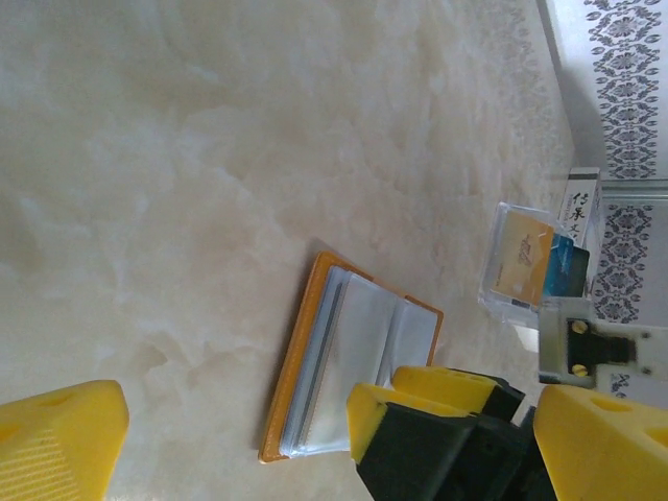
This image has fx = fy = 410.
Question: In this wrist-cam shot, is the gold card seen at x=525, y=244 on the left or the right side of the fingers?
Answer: Right.

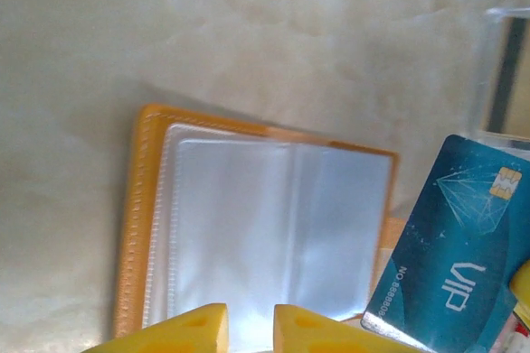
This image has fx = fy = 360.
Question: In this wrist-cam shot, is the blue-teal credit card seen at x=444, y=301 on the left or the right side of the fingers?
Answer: Right.

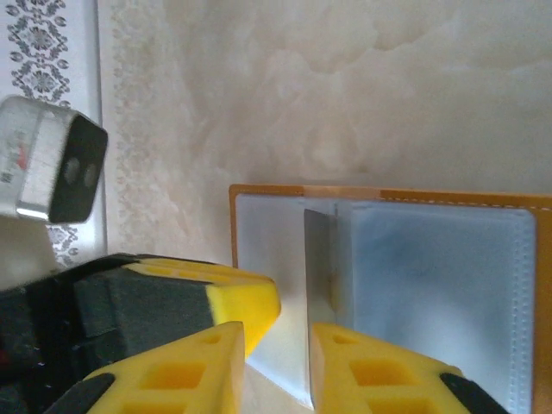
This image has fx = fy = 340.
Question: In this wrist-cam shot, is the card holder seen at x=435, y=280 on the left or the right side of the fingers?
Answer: Right.

